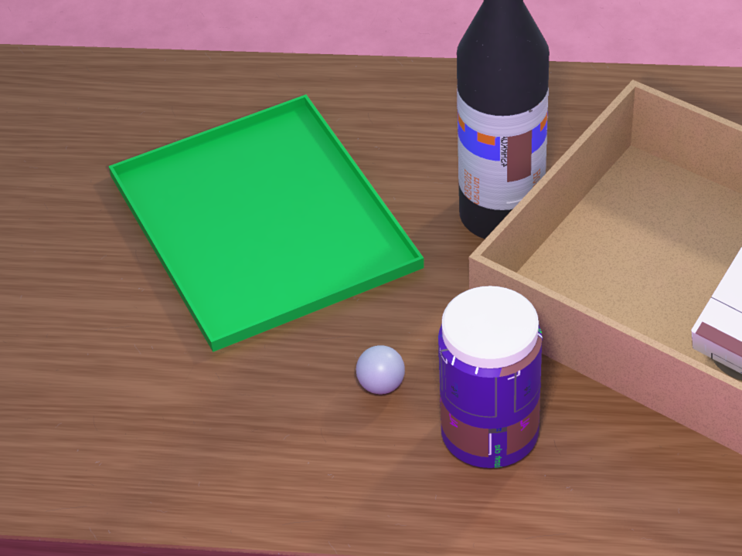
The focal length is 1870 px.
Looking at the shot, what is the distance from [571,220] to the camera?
1652mm

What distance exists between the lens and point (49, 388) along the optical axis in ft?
5.099

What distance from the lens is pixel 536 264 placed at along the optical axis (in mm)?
1619

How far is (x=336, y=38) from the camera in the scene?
9.799 feet

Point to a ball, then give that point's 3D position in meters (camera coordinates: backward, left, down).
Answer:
(380, 369), at (-1.505, -0.008, 0.074)

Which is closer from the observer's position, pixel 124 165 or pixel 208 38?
pixel 124 165

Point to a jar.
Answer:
(490,376)

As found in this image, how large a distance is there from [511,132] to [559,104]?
0.741 feet

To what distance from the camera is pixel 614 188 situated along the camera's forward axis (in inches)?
66.03

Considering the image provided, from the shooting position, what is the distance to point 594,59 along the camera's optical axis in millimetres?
2924

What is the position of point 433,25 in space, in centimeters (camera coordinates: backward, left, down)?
(-299.6, -10.0, -40.5)

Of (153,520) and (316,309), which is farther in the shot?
(316,309)

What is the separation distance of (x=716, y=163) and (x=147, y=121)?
0.533 metres

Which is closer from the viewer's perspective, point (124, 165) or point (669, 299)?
point (669, 299)

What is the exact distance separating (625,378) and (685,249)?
0.563ft

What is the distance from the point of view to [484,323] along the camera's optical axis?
55.01 inches

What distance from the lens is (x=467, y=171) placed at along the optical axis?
5.253 ft

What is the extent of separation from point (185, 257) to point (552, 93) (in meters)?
0.391

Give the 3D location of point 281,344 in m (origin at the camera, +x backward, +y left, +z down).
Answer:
(-1.574, 0.075, 0.056)
